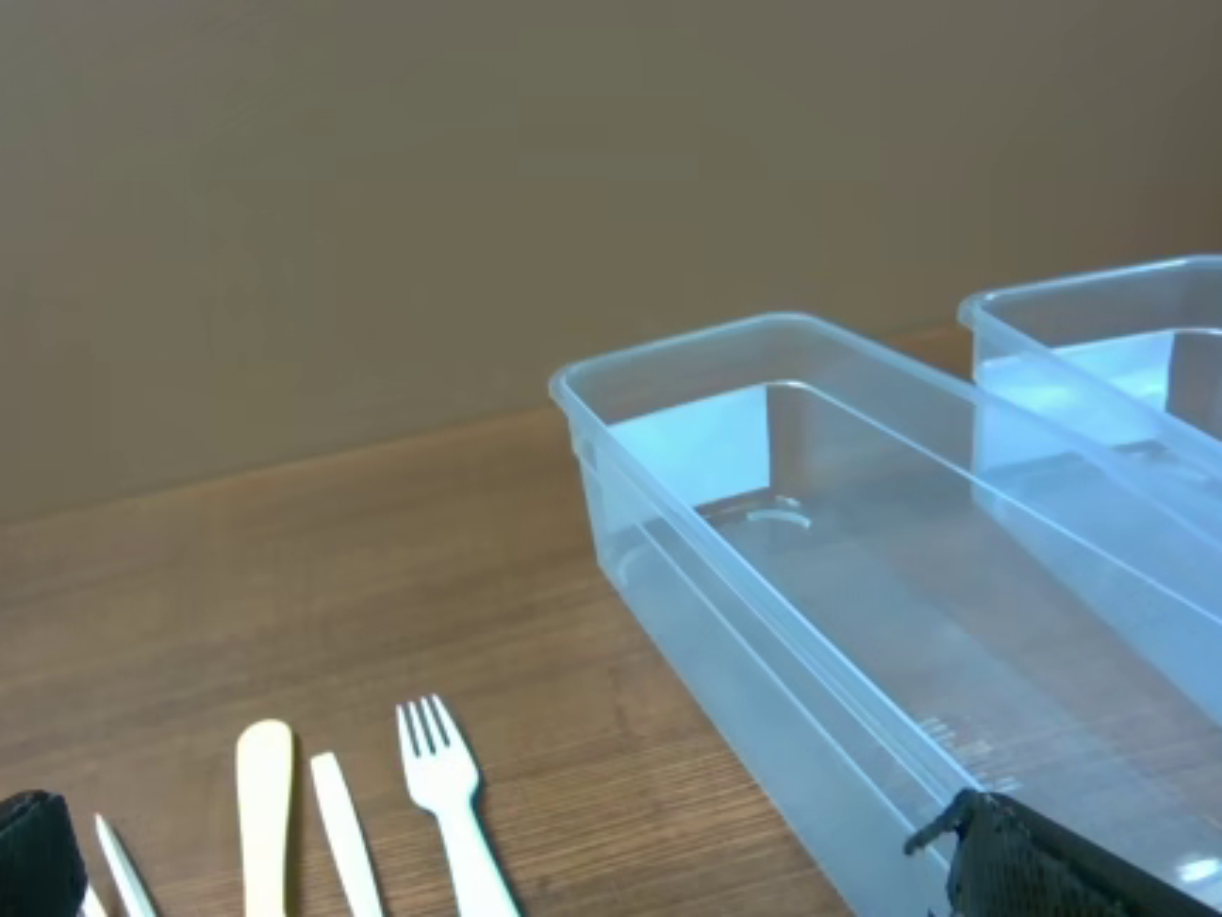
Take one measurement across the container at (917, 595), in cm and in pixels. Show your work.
True span ≈ 15.6 cm
Opposite edges: (791, 823), (1187, 521)
Apparent span = √((1187 − 791)² + (823 − 521)²) = 498 px
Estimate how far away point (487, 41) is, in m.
0.515
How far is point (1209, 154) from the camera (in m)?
0.631
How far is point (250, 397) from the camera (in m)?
0.597
